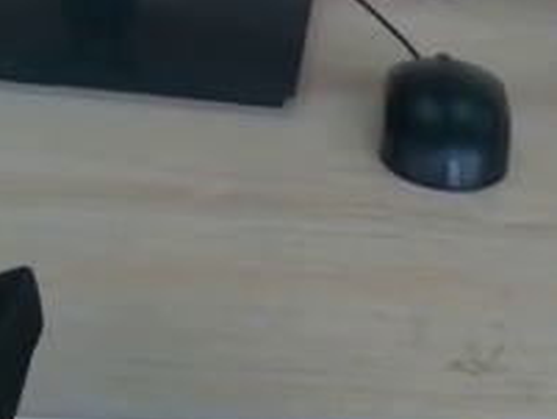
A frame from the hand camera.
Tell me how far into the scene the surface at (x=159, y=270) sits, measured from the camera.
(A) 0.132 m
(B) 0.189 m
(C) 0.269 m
(C) 0.269 m
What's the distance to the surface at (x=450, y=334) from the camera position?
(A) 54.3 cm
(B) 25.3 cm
(B) 25.3 cm
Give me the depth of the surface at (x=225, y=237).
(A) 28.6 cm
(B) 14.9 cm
(A) 28.6 cm
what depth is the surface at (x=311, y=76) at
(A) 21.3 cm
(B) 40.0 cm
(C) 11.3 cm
(B) 40.0 cm
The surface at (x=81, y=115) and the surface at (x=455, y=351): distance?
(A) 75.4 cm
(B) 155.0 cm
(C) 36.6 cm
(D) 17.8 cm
(D) 17.8 cm
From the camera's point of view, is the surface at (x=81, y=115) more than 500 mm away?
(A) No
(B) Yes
(A) No
